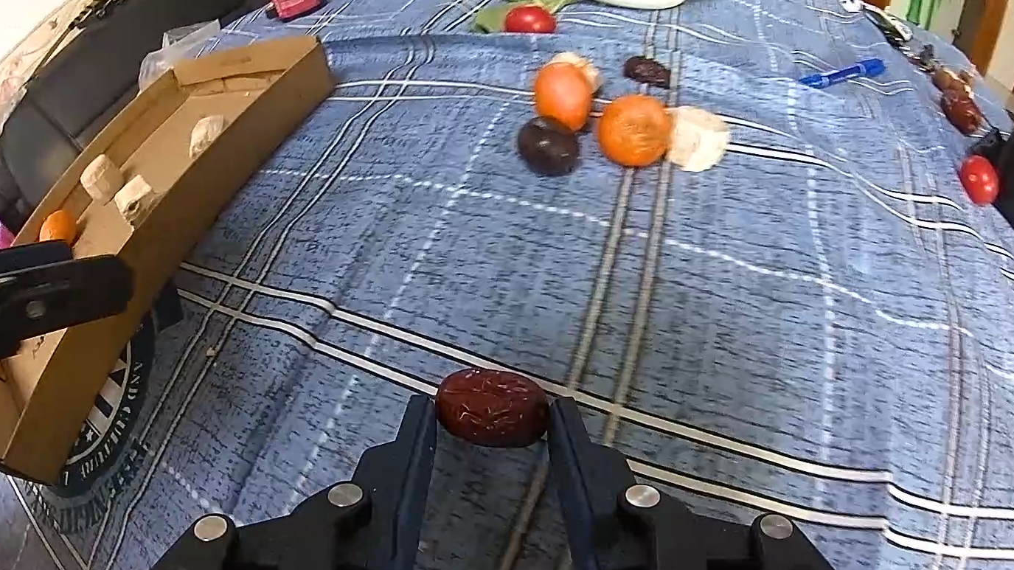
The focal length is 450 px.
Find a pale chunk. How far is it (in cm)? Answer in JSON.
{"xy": [700, 139], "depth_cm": 17.1}
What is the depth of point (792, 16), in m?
0.275
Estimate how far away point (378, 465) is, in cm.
8.8
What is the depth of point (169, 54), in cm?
61.8
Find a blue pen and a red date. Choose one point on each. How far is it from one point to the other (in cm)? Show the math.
Blue pen: at (840, 71), depth ≈ 21.6 cm
Red date: at (492, 406), depth ≈ 11.2 cm
Difference in the image plane ≈ 30.6 cm
Depth difference = 21.6 - 11.2 = 10.4 cm
Distance = √(difference in the image plane² + depth difference²) = √(30.6² + 10.4²) = 32.3 cm
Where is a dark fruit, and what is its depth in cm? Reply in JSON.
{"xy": [548, 145], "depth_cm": 17.9}
